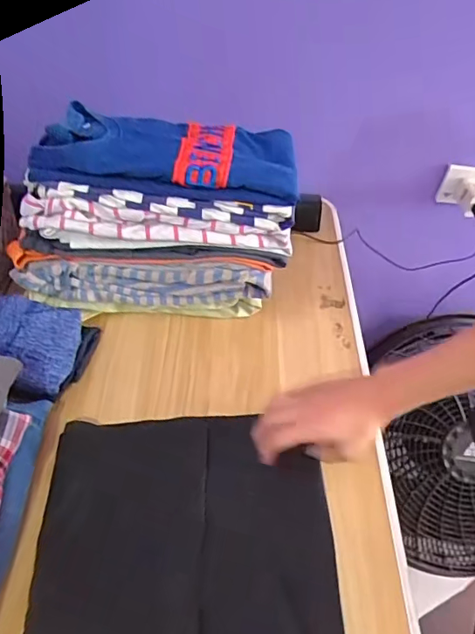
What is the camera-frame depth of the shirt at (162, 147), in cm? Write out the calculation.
Edge pixels: (31, 147), (297, 178)
Physical span across the view ≈ 31.8 cm
Span in pixels = √((297 - 31)² + (178 - 147)²) = 268 px
Focal length ≈ 500 px
Depth = focal length × physical span / span in pixels = 500 × 31.8 / 268 = 59.3 cm
